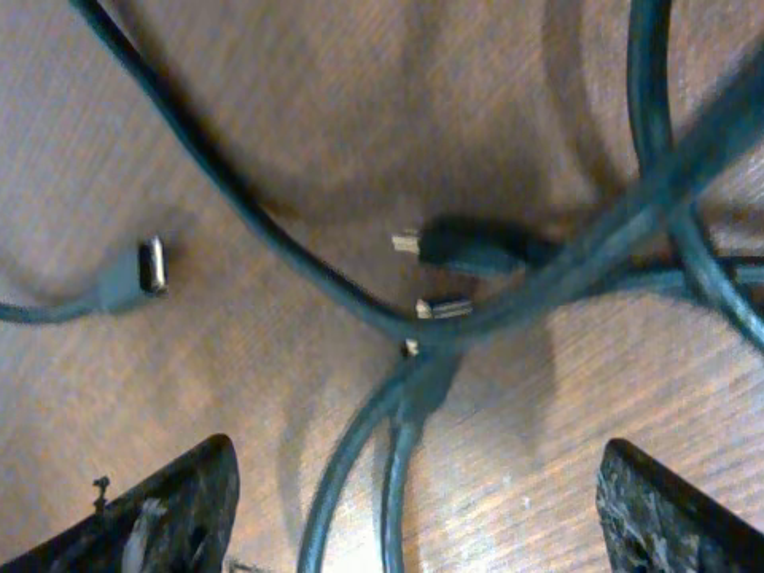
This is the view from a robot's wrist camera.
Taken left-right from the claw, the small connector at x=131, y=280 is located 83 mm left.
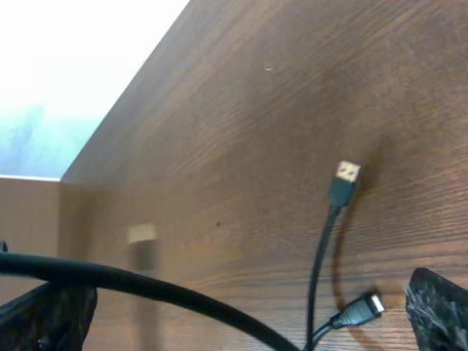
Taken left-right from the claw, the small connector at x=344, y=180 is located 65 mm right.
